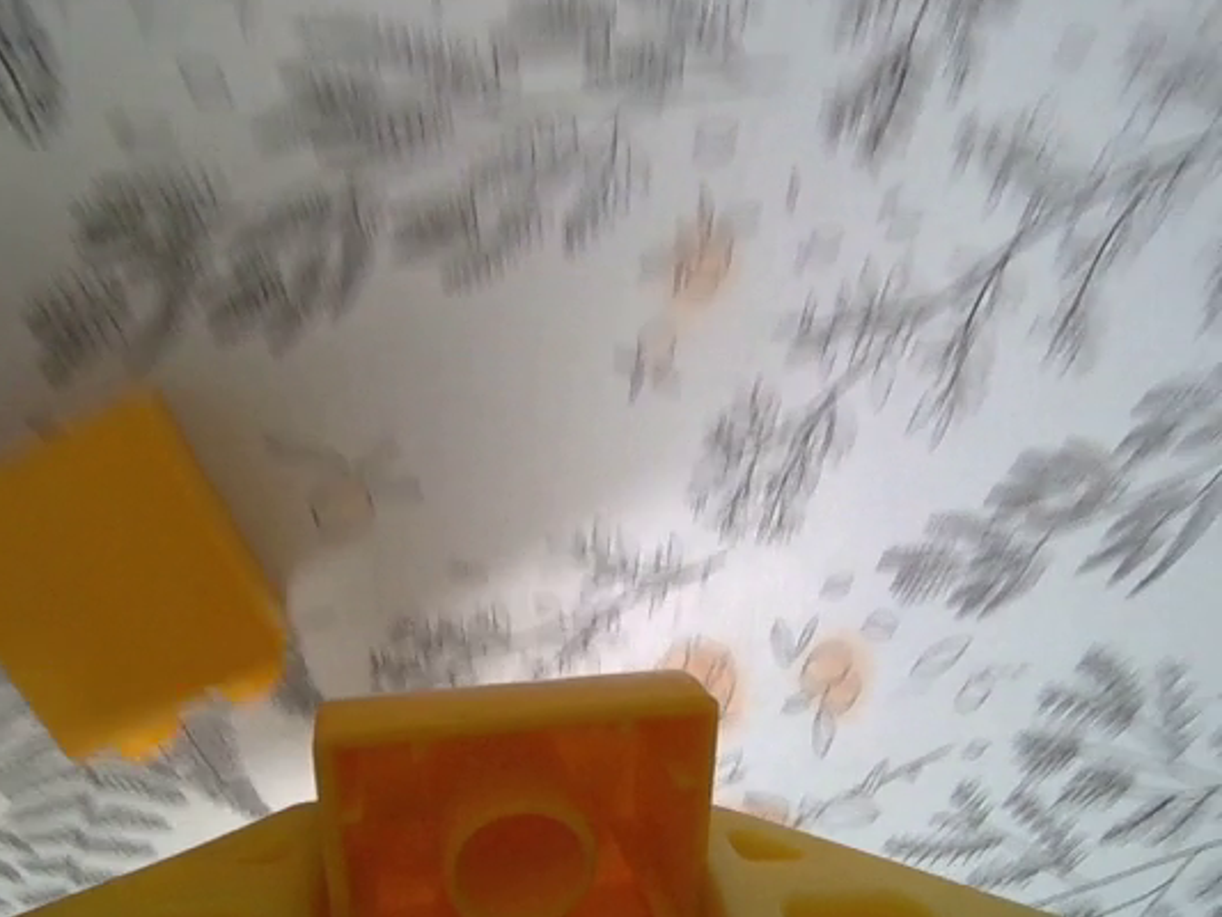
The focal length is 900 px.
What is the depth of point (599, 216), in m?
0.128
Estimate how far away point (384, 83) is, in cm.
11.8
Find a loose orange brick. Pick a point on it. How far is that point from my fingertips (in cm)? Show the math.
Where the fingertips would meet: at (513, 846), depth ≈ 9.4 cm
Loose orange brick: at (102, 569), depth ≈ 11.0 cm
Forward = object depth − fingertip depth = 11.0 − 9.4 = 1.6 cm
Right of the fingertips ≈ -5.1 cm
Down from the fingertips ≈ -2.8 cm
Straight-line distance = √(forward² + right² + down²) = √(1.6² + (-5.1)² + (-2.8)²) = 6.0 cm
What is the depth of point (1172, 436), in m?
0.159
